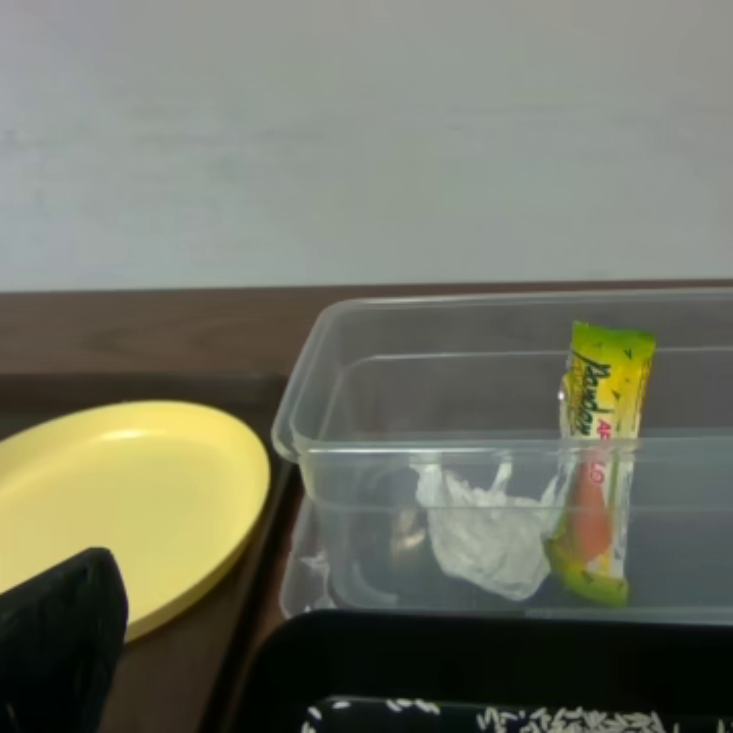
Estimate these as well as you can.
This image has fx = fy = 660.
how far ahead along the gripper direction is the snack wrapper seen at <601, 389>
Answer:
0.218 meters
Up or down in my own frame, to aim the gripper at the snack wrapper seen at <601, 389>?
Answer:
down
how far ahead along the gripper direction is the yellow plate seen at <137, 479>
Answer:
0.245 meters
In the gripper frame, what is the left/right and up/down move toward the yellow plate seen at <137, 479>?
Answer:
left: 0.174 meters, down: 0.148 meters
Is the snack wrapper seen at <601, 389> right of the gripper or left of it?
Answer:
right
